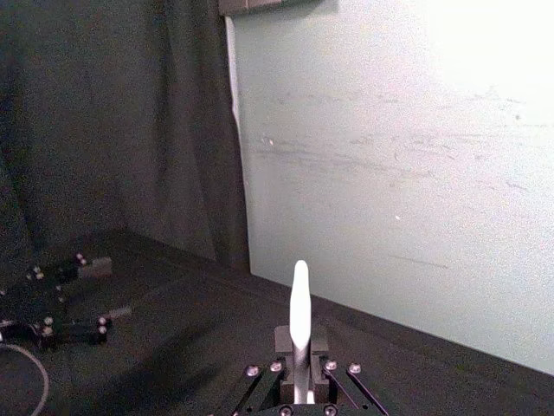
Question: Which is nearer in depth, point column 215, row 46 or point column 80, row 57?
Answer: Point column 80, row 57

Question: How far off is point column 39, row 276 from whoever took this picture? Round it.
Answer: 34 cm

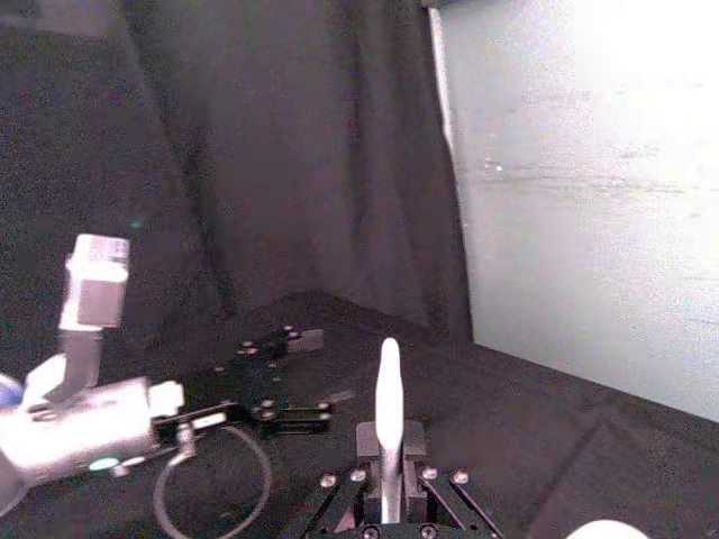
Question: Which is nearer in depth, point column 236, row 291 or point column 200, row 505?
Answer: Point column 200, row 505

Question: How far off is point column 664, row 376 from whoever took this picture? Round it.
Answer: 71 cm

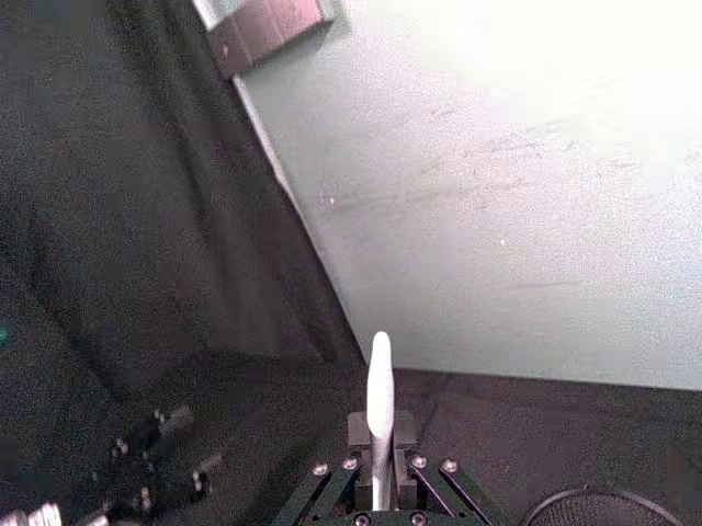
Question: Which is nearer in depth, point column 506, row 133 or point column 607, row 430?
Answer: Point column 607, row 430

Question: How far off is point column 406, row 342 from whoever took this picture? Round it.
Answer: 99 cm

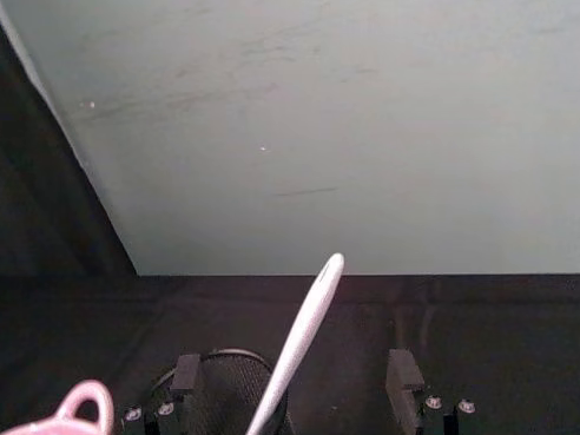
Question: Which is nearer in depth, point column 412, row 142 or point column 107, row 162?
Answer: Point column 412, row 142

Question: How far off is point column 120, row 216 from whoever took this picture? Round it.
Answer: 100 cm

